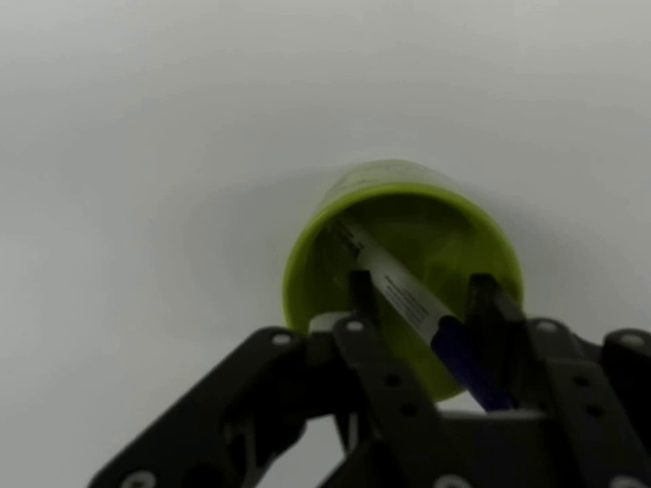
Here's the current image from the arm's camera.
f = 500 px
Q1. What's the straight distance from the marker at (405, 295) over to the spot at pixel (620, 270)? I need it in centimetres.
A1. 14cm

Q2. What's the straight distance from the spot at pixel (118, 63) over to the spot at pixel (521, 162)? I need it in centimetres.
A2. 21cm

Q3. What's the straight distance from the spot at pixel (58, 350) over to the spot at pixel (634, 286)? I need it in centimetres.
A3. 33cm

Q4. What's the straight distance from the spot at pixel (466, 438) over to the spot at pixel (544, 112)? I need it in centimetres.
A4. 20cm

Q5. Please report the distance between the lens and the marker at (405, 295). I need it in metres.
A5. 0.20m

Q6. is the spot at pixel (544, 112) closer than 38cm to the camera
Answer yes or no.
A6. Yes

